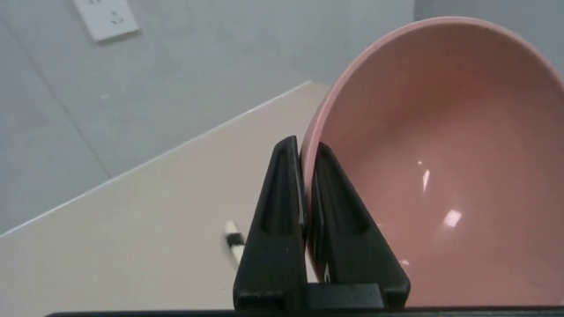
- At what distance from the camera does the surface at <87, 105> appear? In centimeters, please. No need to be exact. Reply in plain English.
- Along the camera's viewing axis, the surface at <87, 105> is 55 cm out.
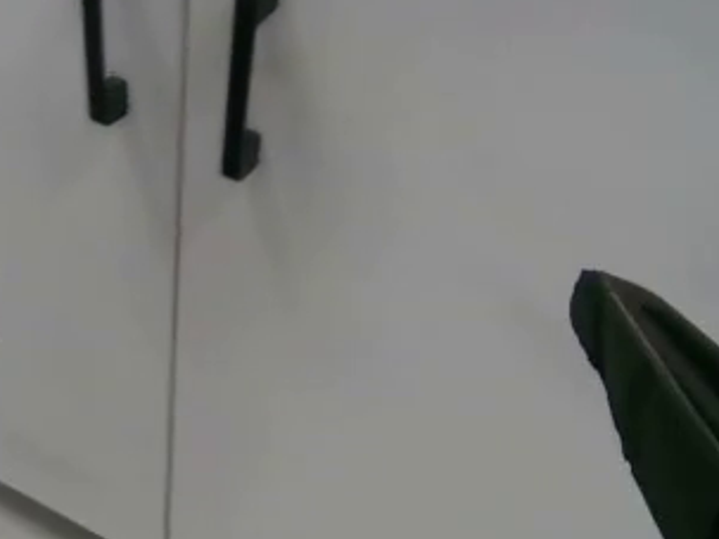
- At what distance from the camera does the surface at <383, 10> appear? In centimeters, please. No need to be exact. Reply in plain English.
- Along the camera's viewing axis, the surface at <383, 10> is 34 cm out.
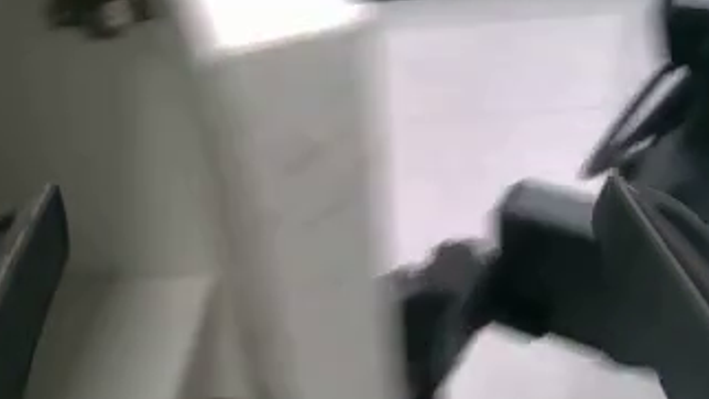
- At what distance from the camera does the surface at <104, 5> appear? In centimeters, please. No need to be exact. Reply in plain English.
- Along the camera's viewing axis, the surface at <104, 5> is 44 cm out.
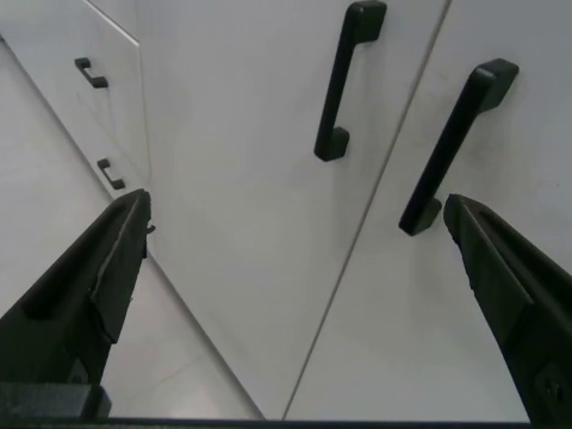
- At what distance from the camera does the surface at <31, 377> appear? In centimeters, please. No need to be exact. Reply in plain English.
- Along the camera's viewing axis, the surface at <31, 377> is 6 cm out.
